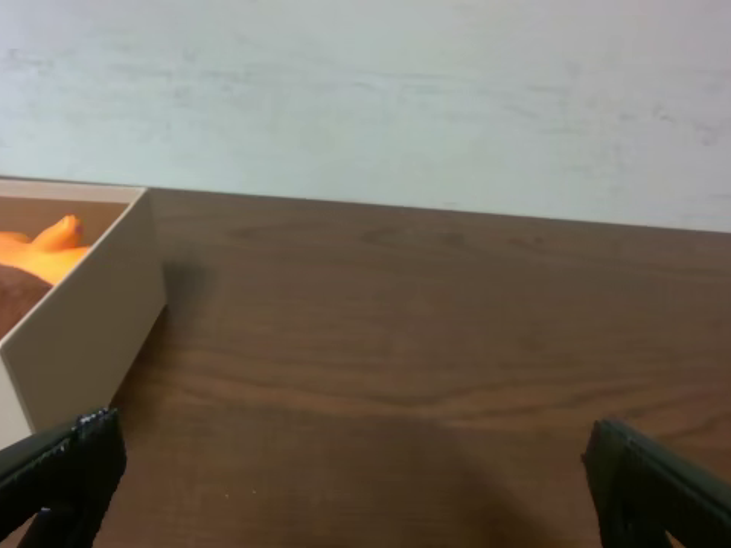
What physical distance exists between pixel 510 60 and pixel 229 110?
0.319 meters

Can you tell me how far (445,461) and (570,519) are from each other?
72 mm

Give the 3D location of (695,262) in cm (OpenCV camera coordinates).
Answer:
(35.6, -1.2, 54.1)

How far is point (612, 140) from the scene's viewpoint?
22.40 inches

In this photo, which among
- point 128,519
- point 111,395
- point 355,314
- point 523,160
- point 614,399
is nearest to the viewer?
point 128,519

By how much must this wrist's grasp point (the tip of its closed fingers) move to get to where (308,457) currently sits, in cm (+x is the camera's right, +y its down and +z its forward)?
(-3.1, 7.4, 19.6)

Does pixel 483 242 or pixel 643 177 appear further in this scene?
pixel 643 177

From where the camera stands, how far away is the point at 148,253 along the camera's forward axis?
14.47 inches

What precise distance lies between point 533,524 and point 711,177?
1.679 feet

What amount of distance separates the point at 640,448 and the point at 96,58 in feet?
2.099

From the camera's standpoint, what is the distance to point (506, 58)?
52.9 cm

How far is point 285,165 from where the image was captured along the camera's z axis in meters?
0.600

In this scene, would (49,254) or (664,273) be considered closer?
(49,254)

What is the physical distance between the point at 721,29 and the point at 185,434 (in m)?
0.621

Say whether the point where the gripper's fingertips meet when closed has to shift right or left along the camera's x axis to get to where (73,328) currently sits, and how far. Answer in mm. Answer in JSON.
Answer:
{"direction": "left", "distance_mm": 155}

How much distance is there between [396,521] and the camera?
0.261m

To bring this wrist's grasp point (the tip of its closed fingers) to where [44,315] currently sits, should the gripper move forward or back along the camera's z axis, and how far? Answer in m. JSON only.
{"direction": "forward", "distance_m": 0.139}

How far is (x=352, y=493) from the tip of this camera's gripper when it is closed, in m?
0.198

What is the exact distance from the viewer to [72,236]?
0.342 meters

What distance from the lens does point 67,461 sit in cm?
7.8

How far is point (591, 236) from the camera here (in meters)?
0.582

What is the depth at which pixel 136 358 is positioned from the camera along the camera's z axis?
1.154 ft

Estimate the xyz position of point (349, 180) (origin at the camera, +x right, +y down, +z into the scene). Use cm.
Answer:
(-2.0, -11.5, 60.8)

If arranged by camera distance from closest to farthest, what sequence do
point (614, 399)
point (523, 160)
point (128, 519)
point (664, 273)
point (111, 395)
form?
1. point (128, 519)
2. point (111, 395)
3. point (614, 399)
4. point (664, 273)
5. point (523, 160)

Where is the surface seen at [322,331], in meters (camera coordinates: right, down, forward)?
(-0.035, 0.045, 0.394)

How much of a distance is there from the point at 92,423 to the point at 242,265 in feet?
1.286

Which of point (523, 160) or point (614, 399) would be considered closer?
point (614, 399)
